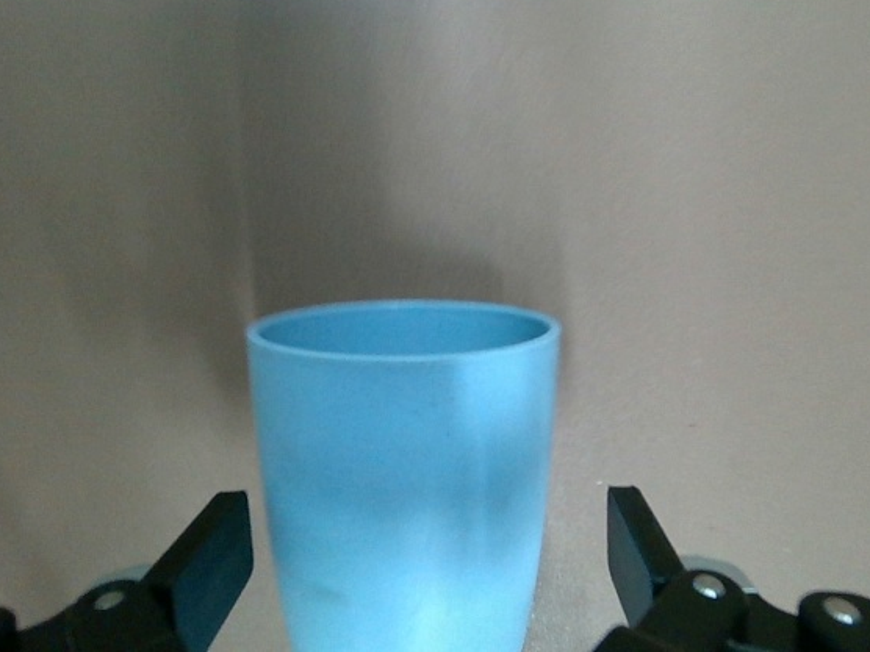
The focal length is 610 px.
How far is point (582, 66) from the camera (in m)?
0.203
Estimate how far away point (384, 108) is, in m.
0.195
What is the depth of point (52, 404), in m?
0.183
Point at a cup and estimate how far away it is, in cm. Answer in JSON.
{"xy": [406, 410], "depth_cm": 13.7}
